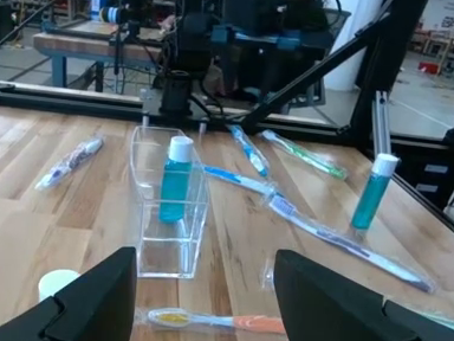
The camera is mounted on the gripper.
Test item: indicate whether the teal white-capped tube at pixel column 175, row 180 is located left or right of the gripper.
Answer: Left, that's it.
how far ahead along the gripper direction is the teal white-capped tube at pixel column 175, row 180
Answer: 282 mm ahead.
